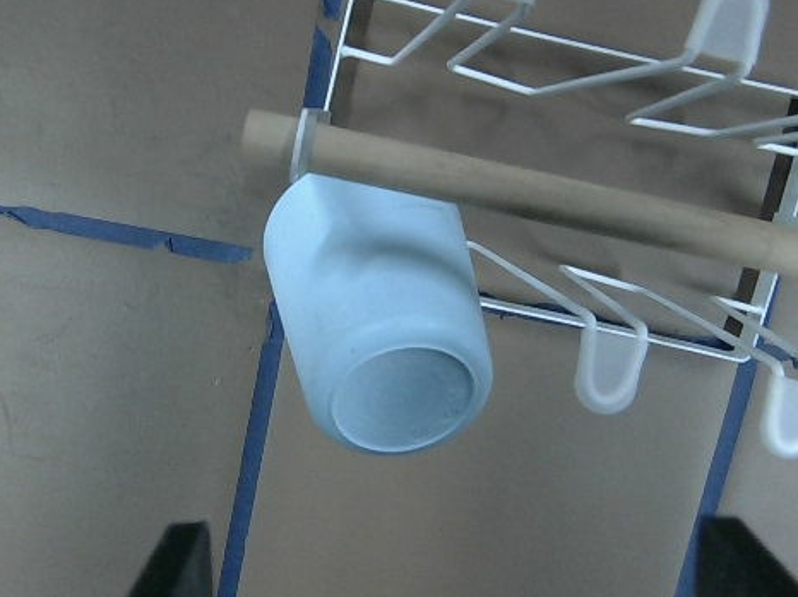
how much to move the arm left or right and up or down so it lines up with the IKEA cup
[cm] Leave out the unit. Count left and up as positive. (1.8, 4.6)
